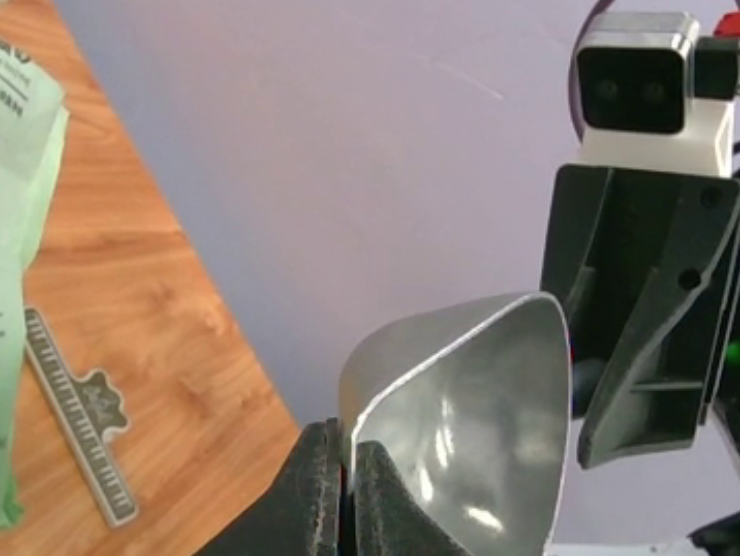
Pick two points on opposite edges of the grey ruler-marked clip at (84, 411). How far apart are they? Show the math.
Actual span: about 4.4 cm
Opposite edges: (60, 423), (120, 395)
Span in pixels = sqrt((120 - 60)^2 + (423 - 395)^2) = 66 px
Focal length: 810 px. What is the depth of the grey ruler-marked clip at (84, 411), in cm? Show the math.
Depth = focal length * actual span / span in pixels = 810 * 4.4 / 66 = 54.0 cm
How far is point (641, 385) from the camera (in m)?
0.28
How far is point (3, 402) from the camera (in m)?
0.36
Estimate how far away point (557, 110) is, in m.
0.77
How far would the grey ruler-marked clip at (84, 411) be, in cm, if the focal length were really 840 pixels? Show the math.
Depth = focal length * actual span / span in pixels = 840 * 4.4 / 66 = 56.0 cm
